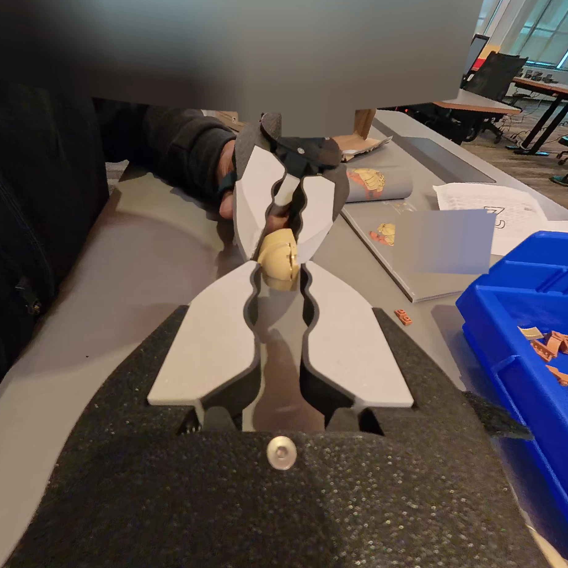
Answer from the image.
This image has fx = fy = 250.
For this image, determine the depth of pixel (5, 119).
15.3 cm

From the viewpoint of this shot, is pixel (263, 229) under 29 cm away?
Yep

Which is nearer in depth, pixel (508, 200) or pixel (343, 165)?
Pixel (343, 165)

